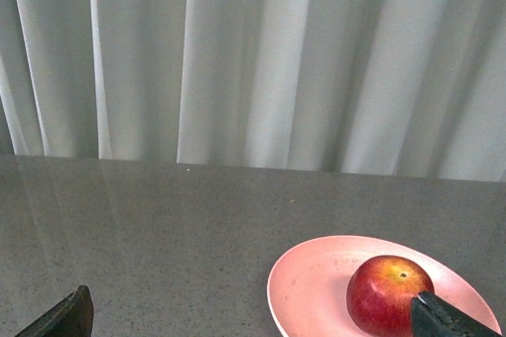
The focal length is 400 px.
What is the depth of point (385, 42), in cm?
59.4
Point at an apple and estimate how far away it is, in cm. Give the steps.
Location: (386, 295)
Edge pixels: (368, 332), (406, 259)
Size in the image = sqrt((406 - 368)^2 + (332 - 259)^2) = 82 px
Real size ≈ 7.9 cm
Distance from the camera = focal length * real size / size in the image = 400 * 7.9 / 82 = 38.5 cm
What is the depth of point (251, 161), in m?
0.737
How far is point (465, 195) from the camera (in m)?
0.654
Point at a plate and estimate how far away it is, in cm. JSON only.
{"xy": [312, 304], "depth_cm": 42.5}
